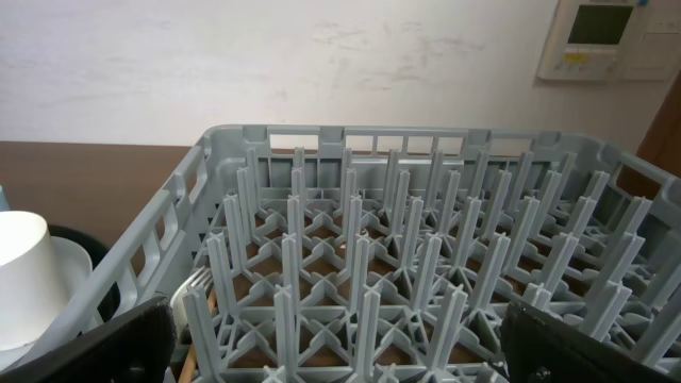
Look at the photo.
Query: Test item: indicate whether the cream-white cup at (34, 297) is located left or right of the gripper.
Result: Left
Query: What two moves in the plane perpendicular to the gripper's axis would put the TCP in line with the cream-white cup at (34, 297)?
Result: Left: 0.225 m, down: 0.106 m
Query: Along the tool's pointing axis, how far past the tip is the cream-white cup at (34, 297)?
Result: 0.124 m
